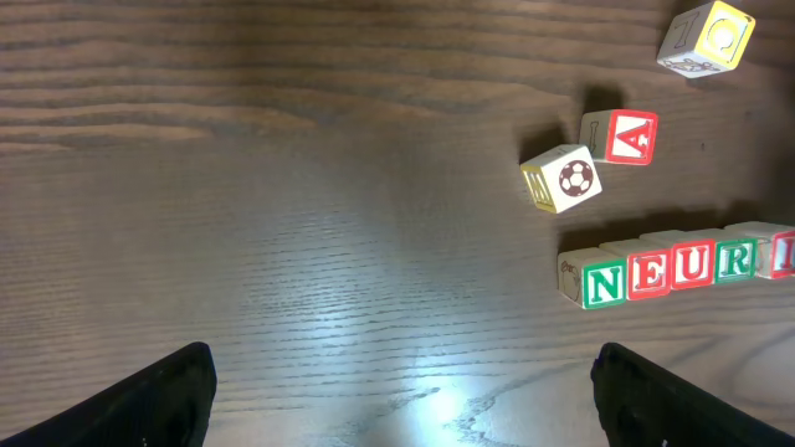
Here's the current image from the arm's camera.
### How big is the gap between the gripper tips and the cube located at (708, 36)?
Around 0.261 m

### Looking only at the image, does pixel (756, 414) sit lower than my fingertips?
Yes

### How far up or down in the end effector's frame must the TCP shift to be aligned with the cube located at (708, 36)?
0.068 m up

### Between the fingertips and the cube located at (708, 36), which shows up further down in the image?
The fingertips

